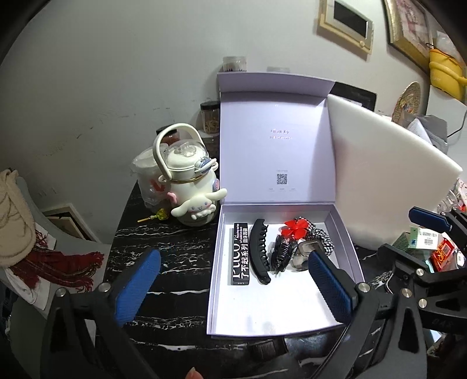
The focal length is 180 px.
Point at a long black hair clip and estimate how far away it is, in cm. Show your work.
Pixel: (259, 253)
Opposite edges: (248, 252), (266, 251)
Apparent size = sqrt((266 - 248)**2 + (252 - 251)**2) = 18 px
Real size ~ 3.1 cm
Depth = focal length * real size / apparent size = 180 * 3.1 / 18 = 31.0 cm
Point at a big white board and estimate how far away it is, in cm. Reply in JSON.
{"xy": [379, 180], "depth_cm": 22.3}
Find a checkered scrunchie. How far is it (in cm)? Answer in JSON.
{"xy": [321, 236], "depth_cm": 28.1}
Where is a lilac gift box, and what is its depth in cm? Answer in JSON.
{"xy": [277, 306], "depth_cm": 23.0}
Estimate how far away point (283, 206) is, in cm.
32.0
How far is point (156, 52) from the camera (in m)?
0.323
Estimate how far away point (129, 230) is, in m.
0.355
